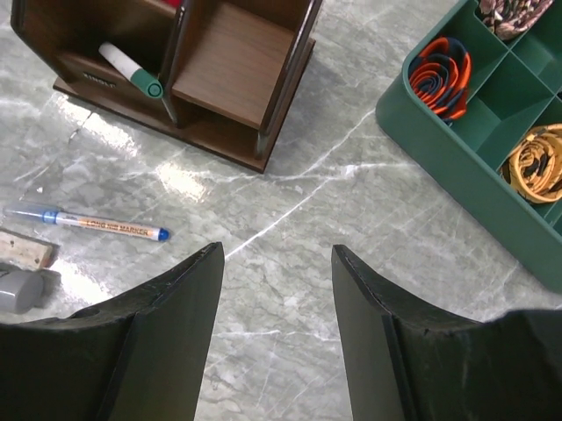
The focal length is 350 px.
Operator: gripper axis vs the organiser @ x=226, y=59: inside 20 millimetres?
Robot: no
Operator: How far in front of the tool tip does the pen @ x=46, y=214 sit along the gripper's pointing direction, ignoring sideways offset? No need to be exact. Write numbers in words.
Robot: ninety-eight millimetres
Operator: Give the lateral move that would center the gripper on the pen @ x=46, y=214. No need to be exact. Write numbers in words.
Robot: two hundred millimetres to the left
